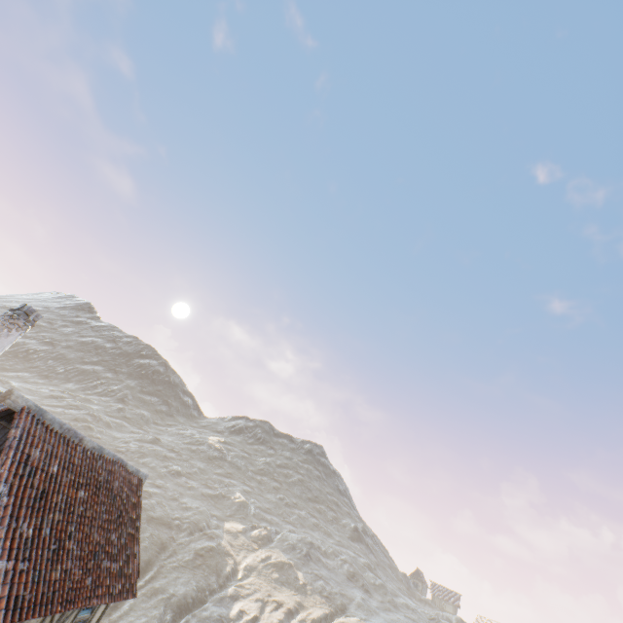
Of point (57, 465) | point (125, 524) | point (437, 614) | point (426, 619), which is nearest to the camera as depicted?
point (57, 465)

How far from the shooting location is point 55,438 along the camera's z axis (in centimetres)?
809

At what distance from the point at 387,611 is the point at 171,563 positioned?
35.2 metres

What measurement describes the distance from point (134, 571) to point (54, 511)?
17.2 feet

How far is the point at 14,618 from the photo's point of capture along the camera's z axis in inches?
230

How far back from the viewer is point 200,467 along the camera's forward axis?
67.2m

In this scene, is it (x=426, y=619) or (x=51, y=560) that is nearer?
(x=51, y=560)

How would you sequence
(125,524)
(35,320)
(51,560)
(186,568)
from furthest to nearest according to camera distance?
(186,568)
(125,524)
(35,320)
(51,560)

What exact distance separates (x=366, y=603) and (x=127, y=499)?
52964mm

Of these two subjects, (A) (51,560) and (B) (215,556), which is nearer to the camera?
(A) (51,560)

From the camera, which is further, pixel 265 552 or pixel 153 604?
pixel 265 552

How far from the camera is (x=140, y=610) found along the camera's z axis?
2744cm

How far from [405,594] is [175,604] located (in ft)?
208

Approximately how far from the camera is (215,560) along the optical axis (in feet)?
126

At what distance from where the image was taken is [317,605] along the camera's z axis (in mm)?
39281

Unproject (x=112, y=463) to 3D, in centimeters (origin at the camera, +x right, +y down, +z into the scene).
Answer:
(-682, 522, 1068)

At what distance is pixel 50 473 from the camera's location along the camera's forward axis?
764 centimetres

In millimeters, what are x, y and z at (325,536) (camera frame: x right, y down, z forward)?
(3061, 48877, 67562)

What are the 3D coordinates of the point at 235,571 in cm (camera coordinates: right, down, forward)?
(-964, 3286, 3931)

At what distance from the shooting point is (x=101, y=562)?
356 inches

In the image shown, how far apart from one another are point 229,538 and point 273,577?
8656 mm

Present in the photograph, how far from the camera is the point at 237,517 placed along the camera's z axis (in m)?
54.8

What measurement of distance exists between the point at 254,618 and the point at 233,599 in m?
3.04
